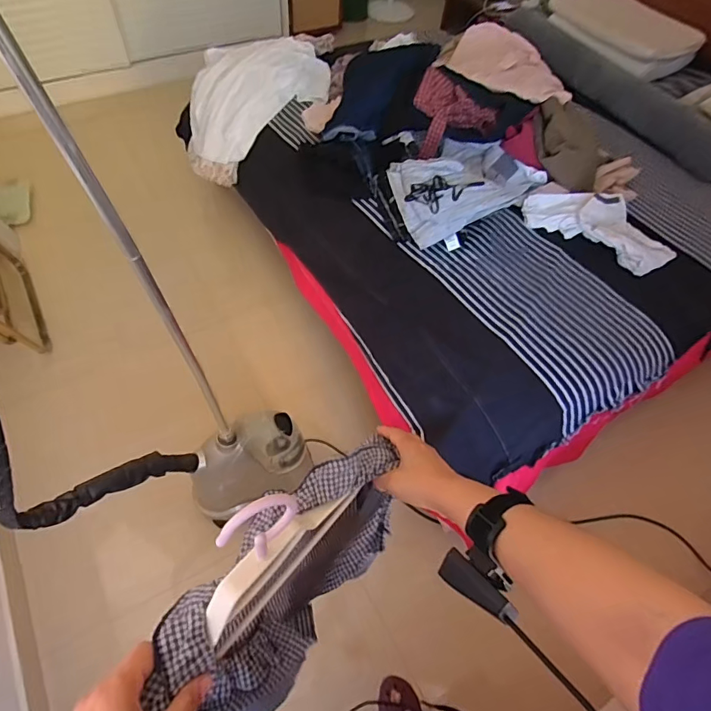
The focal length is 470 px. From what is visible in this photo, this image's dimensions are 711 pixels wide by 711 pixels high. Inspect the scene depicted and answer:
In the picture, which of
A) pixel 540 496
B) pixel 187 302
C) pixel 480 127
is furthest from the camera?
pixel 187 302

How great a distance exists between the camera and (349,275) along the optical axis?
1.316m

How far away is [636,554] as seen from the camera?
1.440 meters

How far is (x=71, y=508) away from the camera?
3.102 feet

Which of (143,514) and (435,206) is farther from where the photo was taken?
(143,514)

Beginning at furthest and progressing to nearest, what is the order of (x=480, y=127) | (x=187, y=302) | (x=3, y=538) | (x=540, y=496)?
(x=187, y=302)
(x=540, y=496)
(x=480, y=127)
(x=3, y=538)

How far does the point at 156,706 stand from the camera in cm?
35.4

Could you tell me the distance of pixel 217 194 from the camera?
234.6 centimetres

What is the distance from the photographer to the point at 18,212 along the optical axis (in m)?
1.993

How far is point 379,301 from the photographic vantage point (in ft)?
4.135

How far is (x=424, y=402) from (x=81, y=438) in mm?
1564

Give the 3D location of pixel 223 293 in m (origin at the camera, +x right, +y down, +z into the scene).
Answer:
(-0.622, -0.292, 2.184)

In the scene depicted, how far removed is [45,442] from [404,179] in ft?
5.447

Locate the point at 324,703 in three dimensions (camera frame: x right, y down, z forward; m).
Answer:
(-0.124, 1.384, 1.850)

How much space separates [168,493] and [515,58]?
2.389 metres

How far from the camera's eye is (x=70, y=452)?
191.4cm

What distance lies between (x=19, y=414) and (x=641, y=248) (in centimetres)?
221.0

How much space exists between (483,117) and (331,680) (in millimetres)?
2161

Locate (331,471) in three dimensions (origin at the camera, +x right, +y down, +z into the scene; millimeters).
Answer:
(-25, 123, 494)

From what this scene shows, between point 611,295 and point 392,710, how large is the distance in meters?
1.167

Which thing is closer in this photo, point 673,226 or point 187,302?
point 673,226

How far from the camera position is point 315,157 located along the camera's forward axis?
5.030ft
